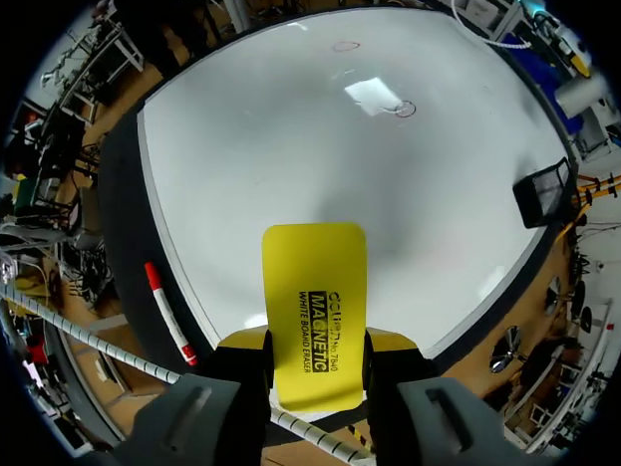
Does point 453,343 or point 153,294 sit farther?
point 153,294

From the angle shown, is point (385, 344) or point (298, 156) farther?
point (298, 156)

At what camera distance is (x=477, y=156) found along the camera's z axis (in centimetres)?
20.6

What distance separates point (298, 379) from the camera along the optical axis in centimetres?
8.3

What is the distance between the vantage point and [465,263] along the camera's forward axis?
0.639 ft

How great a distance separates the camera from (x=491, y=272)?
191 mm

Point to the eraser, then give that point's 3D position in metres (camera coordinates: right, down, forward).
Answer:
(315, 309), at (0.002, 0.033, 0.086)

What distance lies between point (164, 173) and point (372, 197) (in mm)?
266

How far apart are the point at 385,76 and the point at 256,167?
226 mm

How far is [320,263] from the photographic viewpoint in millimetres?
88

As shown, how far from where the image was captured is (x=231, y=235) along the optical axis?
213 millimetres

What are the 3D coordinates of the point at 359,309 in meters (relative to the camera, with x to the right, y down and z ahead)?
(0.021, 0.033, 0.086)

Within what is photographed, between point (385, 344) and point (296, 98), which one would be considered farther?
point (296, 98)

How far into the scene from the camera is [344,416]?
7.31 inches

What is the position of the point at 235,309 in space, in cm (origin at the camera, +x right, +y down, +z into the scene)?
(-8.1, 8.1, 20.5)

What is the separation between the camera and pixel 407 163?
0.691ft

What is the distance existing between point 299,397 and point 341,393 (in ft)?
0.069
